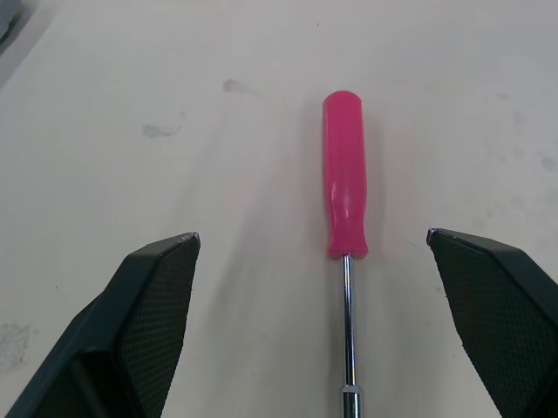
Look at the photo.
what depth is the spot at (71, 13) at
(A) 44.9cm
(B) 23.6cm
B
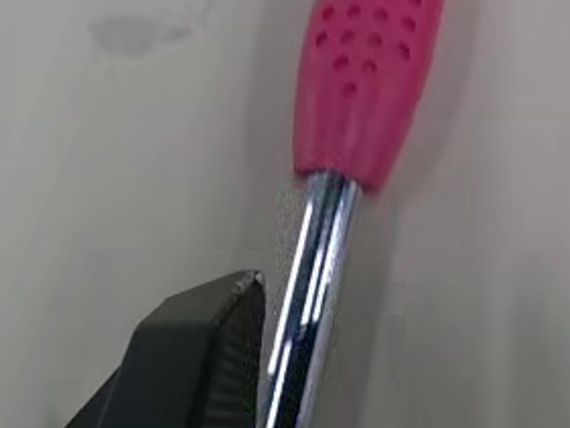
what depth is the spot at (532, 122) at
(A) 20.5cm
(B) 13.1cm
B
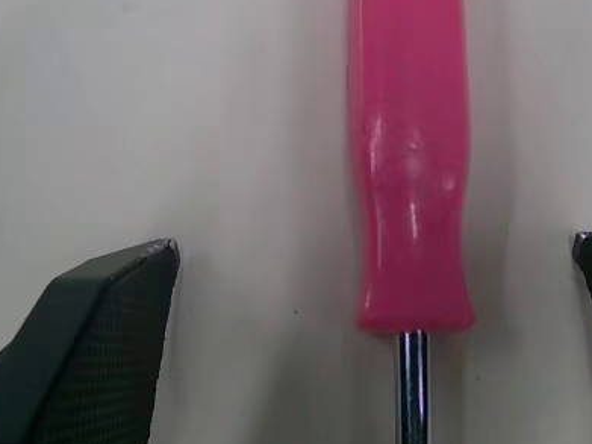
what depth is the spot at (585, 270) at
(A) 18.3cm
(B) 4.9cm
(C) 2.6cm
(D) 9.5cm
D
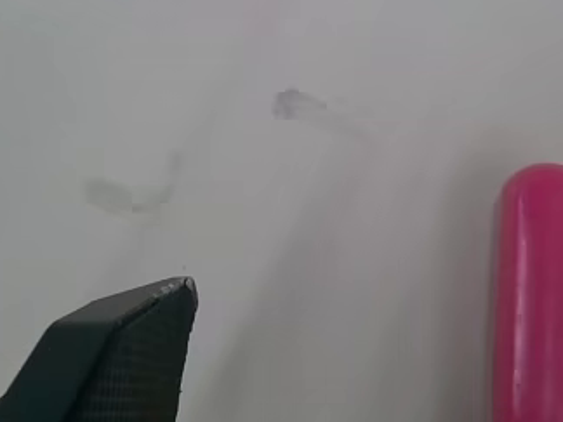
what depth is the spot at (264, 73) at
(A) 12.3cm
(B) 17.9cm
B
